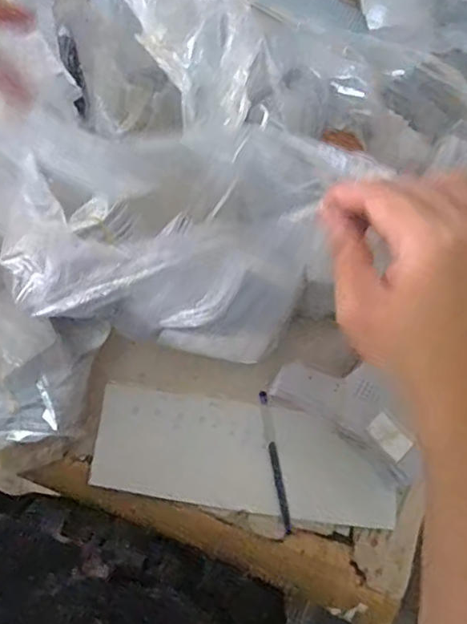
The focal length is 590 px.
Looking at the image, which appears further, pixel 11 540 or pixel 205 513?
pixel 205 513

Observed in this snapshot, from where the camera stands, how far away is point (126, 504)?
555mm

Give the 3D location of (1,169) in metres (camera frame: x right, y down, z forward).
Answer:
(-0.169, -0.104, 0.416)

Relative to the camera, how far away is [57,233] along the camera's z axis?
16.04 inches

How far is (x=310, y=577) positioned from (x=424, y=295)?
36.7 centimetres

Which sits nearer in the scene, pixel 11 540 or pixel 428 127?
pixel 11 540

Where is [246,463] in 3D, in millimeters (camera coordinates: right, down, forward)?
(11, 146, 576)

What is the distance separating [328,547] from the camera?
570 millimetres

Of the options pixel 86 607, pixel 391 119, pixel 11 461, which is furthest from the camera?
pixel 391 119

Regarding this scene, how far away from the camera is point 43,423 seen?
496 mm

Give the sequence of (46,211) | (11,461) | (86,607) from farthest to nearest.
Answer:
(11,461), (46,211), (86,607)

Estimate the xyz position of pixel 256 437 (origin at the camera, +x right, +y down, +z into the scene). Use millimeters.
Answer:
(21, 121, 581)

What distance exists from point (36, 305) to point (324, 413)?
28.7 centimetres

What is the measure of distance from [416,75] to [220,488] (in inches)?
17.08

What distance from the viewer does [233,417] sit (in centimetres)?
58.4

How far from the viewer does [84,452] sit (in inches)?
22.01

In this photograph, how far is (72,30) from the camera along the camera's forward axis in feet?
1.91

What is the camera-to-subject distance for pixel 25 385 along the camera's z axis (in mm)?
471

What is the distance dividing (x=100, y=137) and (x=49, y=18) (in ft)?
0.36

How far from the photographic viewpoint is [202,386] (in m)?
0.58

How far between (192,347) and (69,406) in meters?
0.12

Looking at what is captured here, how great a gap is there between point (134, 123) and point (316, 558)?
1.460 feet

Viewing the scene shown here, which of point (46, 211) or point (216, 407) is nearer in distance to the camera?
point (46, 211)
